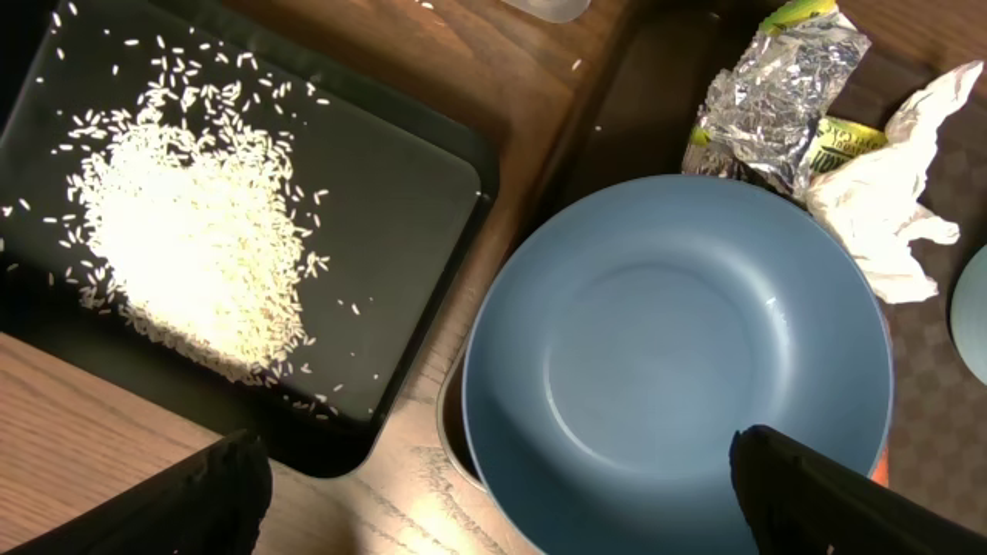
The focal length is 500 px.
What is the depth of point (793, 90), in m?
0.230
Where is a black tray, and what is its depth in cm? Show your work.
Location: (417, 185)
Edge pixels: (119, 383), (281, 38)
Span in the image = √((281 - 119)² + (383 - 38)²) = 381 px
Real span ≈ 19.9 cm
Depth = focal length · real span / span in the image = 500 · 19.9 / 381 = 26.1 cm
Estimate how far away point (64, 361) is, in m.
0.255
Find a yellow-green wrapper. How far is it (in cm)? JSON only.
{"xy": [841, 139], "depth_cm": 26.0}
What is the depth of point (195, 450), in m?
0.286
